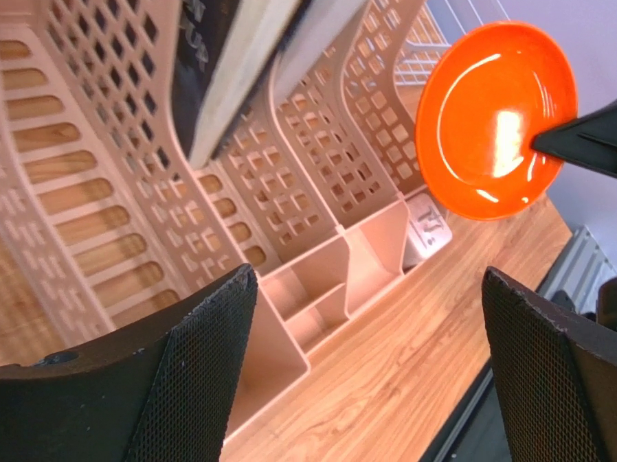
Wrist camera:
Q1. If the robot picked up the orange plate at pixel (499, 93), which horizontal direction would it need to carry it to reach the pink organizer at pixel (126, 227)?
A1. left

Q2. To reach the pink organizer at pixel (126, 227), which vertical direction in the picture must the orange plate at pixel (499, 93) travel?
A2. down

